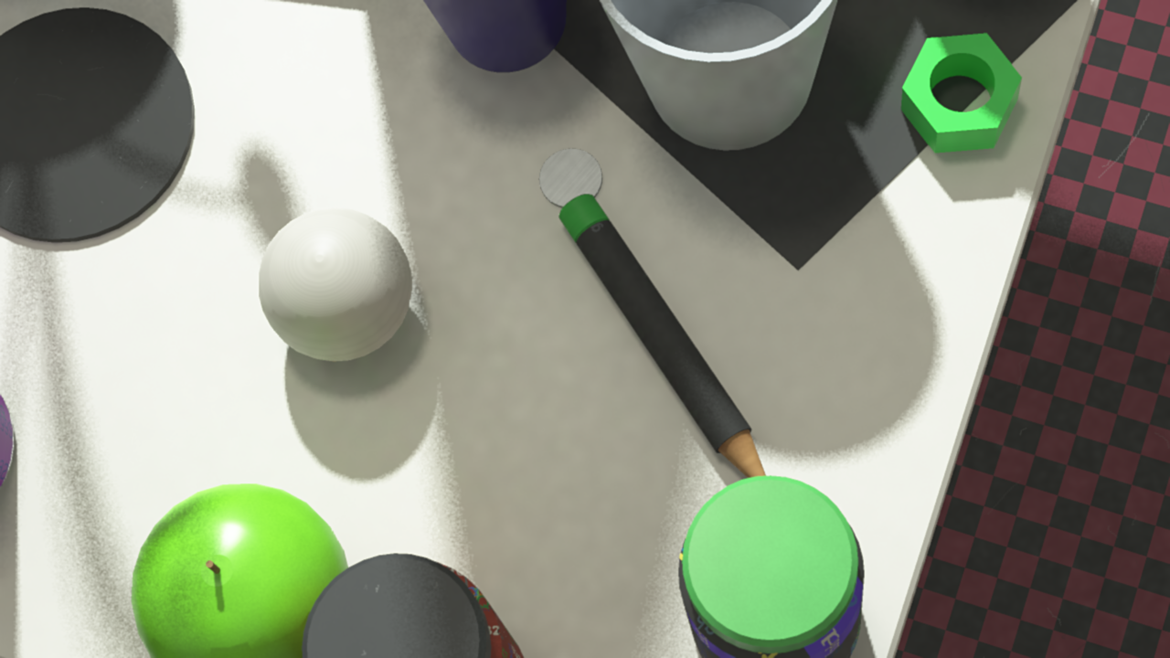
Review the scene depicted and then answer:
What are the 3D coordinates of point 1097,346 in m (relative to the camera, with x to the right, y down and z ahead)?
(0.332, 0.012, 1.495)

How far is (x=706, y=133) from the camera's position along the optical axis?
86.6 cm

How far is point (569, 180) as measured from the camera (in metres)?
0.886

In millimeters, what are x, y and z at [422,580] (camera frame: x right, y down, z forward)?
(-52, 80, 738)

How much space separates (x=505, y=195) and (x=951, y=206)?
0.170m

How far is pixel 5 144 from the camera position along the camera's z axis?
913mm

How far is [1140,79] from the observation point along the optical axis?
5.084ft

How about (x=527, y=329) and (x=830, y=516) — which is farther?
(x=527, y=329)

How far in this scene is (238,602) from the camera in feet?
2.552

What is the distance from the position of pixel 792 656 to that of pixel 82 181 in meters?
0.349

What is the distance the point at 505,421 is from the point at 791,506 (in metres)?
0.155

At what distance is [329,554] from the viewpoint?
800 mm

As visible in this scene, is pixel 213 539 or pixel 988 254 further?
pixel 988 254

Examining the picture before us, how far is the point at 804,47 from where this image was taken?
2.617ft

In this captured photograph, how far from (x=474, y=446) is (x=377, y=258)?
0.267 ft

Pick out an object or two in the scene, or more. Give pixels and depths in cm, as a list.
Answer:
- nut [970,63]: 87.3 cm
- jar [771,573]: 73.5 cm

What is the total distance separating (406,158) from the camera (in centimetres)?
89.8
